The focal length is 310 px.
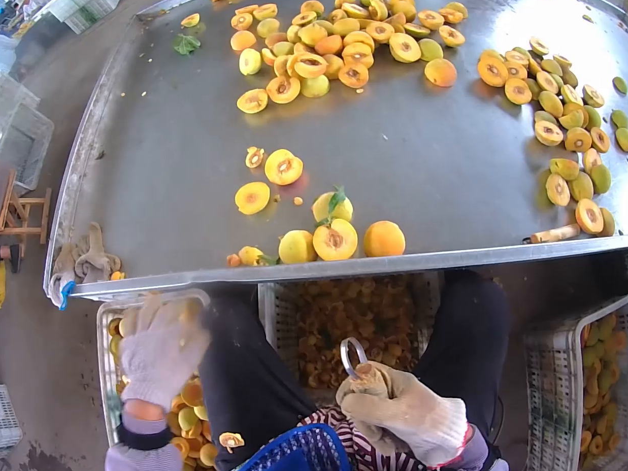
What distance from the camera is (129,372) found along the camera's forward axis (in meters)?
0.293

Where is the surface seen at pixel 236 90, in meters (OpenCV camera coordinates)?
(-0.166, -0.330, 0.632)

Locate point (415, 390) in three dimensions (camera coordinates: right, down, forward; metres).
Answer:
(0.096, 0.138, 0.248)

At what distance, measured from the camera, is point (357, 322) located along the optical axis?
0.781 metres

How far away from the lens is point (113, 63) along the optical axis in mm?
786

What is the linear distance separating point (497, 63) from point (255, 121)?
530 mm

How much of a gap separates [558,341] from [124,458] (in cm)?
88.0

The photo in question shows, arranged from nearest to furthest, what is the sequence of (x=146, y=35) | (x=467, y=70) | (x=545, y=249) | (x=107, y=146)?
(x=545, y=249)
(x=467, y=70)
(x=107, y=146)
(x=146, y=35)

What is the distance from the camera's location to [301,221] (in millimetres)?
508

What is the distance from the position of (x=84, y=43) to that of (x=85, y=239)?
2.756 meters

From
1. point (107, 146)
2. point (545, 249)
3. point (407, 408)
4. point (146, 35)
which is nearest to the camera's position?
point (407, 408)

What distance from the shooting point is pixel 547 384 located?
1.917 ft

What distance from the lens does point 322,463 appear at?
30.7 cm

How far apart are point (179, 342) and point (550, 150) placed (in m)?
0.722

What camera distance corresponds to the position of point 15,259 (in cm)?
106.2

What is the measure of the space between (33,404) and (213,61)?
1664 mm

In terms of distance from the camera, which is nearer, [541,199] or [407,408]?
[407,408]

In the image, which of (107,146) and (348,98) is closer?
(348,98)

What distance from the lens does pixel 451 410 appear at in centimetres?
23.5

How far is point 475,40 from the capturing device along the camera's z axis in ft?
1.897

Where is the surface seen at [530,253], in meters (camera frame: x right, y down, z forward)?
(0.319, 0.018, 0.377)

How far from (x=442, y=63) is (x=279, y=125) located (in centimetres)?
36.0
